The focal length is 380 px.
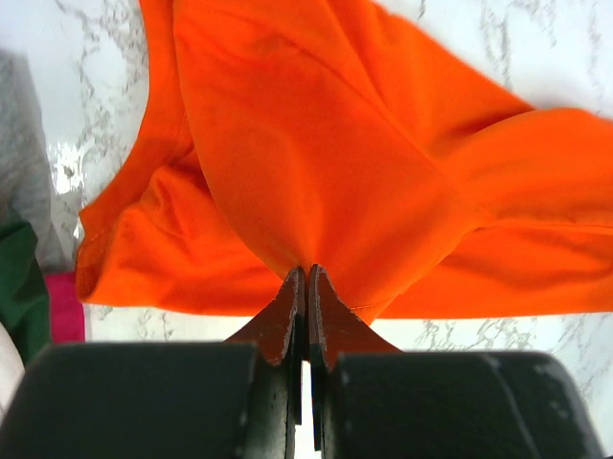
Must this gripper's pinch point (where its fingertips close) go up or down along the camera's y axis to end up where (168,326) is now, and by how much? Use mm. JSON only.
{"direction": "down", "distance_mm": 44}

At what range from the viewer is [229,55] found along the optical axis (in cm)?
21.2

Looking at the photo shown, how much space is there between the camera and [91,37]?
0.19 m

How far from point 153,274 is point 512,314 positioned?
302 millimetres

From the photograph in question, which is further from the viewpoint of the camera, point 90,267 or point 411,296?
point 411,296

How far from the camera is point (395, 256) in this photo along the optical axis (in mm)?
226

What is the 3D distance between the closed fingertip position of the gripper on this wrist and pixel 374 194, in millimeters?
94

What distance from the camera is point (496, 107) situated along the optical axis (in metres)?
0.28

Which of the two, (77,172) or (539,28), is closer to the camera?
(77,172)

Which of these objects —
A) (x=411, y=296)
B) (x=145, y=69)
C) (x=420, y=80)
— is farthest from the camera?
(x=411, y=296)

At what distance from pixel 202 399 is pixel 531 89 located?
1.154ft

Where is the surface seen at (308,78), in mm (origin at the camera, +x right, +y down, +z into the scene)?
(-2, -90, 220)

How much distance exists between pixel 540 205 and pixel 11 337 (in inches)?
14.18

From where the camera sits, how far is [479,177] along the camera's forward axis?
0.905 ft

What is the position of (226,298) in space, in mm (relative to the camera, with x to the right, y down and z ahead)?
(-56, 44, 244)

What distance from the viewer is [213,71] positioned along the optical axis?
0.690ft

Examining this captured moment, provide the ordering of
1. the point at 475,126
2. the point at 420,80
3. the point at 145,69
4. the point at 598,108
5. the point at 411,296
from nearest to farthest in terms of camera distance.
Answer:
1. the point at 145,69
2. the point at 420,80
3. the point at 475,126
4. the point at 411,296
5. the point at 598,108

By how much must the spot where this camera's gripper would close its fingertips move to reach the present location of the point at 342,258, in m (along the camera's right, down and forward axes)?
(0.019, -0.003, 0.067)

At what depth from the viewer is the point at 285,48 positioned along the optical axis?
215mm

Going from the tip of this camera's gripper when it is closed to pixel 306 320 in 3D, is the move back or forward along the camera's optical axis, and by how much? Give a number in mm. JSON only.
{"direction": "back", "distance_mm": 53}

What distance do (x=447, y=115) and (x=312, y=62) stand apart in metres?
0.11

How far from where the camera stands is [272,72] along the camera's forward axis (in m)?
0.22

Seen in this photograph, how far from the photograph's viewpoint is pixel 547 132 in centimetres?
29.1

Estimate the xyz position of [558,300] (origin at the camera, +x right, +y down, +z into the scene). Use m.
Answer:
(0.234, 0.066, 0.353)

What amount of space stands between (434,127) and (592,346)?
34.3 centimetres

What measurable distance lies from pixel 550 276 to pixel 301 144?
0.898ft

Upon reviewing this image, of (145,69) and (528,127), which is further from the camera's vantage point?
(528,127)
